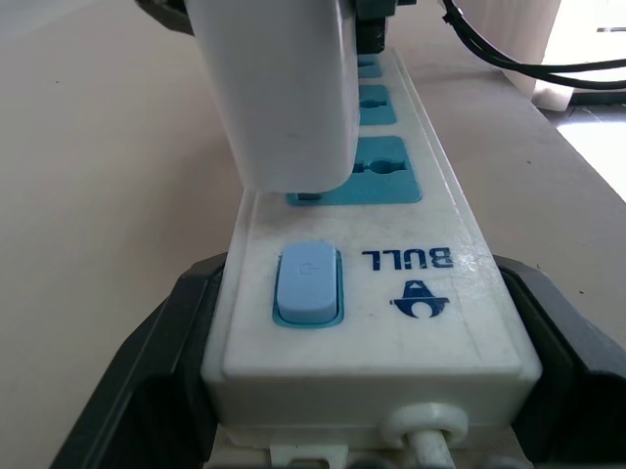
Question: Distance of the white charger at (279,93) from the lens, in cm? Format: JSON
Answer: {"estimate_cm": 6.4}

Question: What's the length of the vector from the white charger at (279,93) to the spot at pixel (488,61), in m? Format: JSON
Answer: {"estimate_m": 0.218}

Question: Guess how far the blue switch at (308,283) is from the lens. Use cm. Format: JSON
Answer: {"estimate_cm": 7.0}

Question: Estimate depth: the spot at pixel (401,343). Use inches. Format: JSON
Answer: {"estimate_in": 2.5}

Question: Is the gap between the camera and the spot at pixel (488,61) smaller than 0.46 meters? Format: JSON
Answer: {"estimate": true}

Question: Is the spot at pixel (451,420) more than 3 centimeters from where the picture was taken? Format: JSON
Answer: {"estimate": true}

